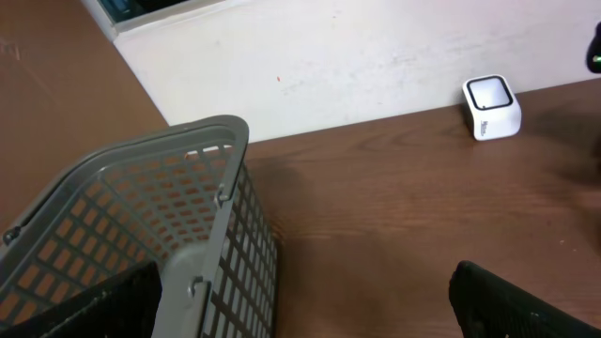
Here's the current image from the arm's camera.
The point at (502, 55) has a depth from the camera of 67 centimetres.
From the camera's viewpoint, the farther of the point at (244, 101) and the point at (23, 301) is the point at (244, 101).
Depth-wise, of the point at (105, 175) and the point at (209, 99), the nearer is the point at (105, 175).
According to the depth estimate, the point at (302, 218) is 62 centimetres from the camera.
